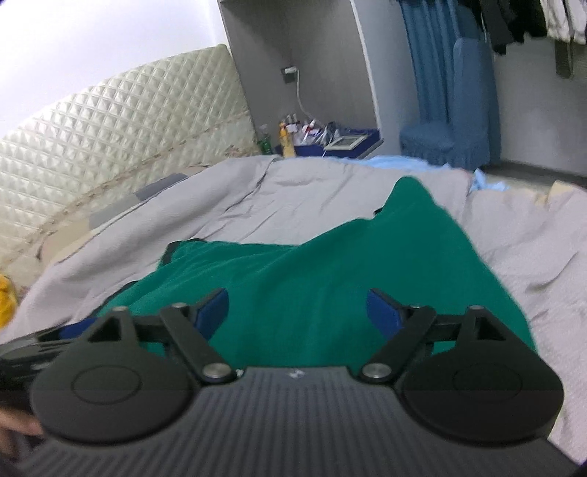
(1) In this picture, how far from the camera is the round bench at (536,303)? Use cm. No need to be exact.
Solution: I can't tell, because I don't see any round bench.
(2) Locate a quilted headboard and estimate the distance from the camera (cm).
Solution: (110,146), 75 cm
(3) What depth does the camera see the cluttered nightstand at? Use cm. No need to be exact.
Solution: 128 cm
